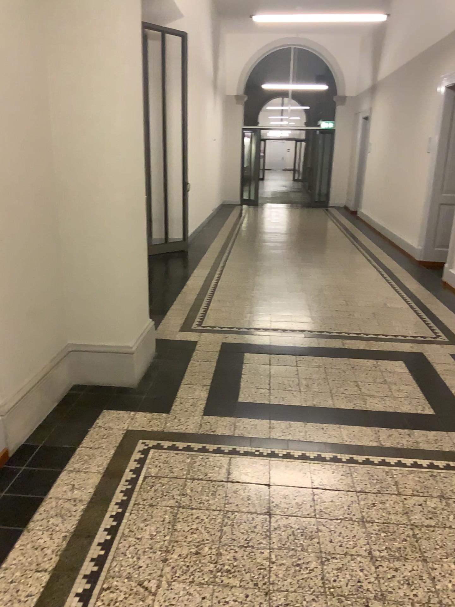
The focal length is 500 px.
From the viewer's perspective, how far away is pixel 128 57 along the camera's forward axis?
2854 millimetres

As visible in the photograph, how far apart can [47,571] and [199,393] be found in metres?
1.54

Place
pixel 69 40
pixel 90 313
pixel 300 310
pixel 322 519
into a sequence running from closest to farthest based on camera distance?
pixel 322 519
pixel 69 40
pixel 90 313
pixel 300 310

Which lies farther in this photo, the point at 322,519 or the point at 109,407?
the point at 109,407

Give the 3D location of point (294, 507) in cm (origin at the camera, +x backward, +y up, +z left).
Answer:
(-224, -94, -30)

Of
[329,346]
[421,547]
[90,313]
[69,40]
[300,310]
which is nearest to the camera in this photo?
[421,547]

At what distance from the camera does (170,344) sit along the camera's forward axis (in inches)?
161

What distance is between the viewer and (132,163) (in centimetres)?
302

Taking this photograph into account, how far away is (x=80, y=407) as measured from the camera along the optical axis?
305 centimetres

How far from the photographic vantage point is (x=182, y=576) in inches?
73.1

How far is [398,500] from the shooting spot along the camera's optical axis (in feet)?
7.55

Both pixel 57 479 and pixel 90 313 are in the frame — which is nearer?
pixel 57 479

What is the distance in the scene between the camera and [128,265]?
10.4 ft

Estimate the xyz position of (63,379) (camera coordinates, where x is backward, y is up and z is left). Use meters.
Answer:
(-3.17, -0.52, 1.02)

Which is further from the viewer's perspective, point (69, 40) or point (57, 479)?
point (69, 40)

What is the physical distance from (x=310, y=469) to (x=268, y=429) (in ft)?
1.37

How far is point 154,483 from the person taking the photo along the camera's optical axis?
7.78 feet

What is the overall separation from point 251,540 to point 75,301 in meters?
1.89

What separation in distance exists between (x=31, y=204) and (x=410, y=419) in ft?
8.15

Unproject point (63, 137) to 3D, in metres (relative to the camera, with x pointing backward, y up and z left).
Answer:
(-2.95, 0.93, 0.95)

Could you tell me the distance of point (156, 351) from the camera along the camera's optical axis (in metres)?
3.94

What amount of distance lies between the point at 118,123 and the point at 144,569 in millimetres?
2311

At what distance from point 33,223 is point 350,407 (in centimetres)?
216
